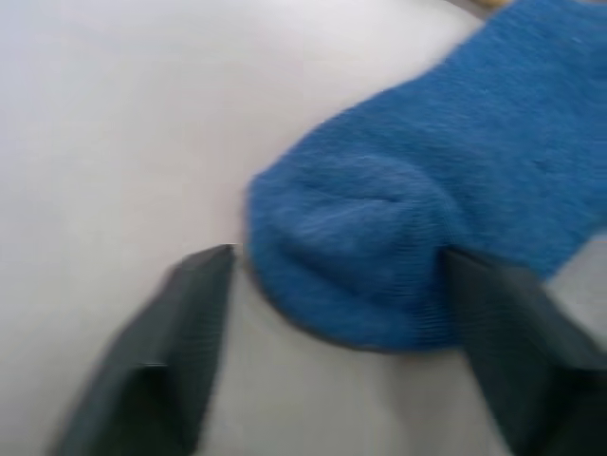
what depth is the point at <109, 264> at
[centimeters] Approx. 9.4 centimeters.
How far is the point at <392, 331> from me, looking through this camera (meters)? Approx. 0.093 meters.
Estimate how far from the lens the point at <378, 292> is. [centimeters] Approx. 9.3 centimeters.
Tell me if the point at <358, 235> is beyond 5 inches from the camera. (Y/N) N.
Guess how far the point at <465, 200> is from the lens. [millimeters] Approx. 104 millimeters.
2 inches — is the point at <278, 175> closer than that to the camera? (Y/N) N.
